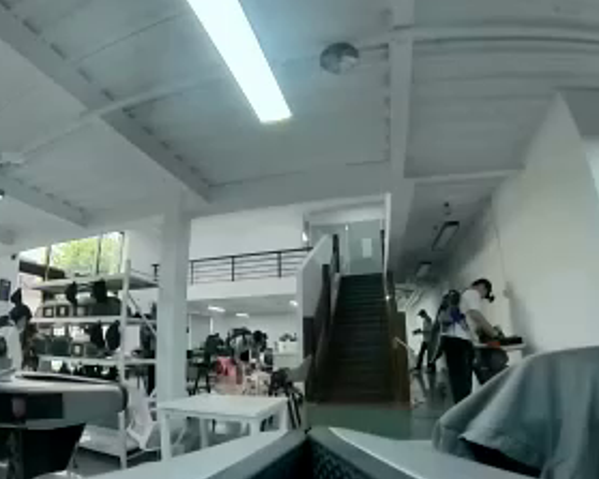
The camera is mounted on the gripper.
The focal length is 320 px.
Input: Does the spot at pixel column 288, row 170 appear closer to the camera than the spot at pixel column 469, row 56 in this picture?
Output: No.
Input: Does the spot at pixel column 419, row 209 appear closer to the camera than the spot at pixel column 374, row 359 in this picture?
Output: Yes.
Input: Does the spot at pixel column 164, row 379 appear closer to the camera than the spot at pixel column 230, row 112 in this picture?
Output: No.
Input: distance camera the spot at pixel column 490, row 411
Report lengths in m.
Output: Around 0.58 m.
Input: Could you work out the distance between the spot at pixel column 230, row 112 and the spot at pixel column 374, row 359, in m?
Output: Around 4.68 m.
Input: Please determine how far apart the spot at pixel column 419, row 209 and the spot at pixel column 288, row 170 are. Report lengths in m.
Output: Around 2.05 m.
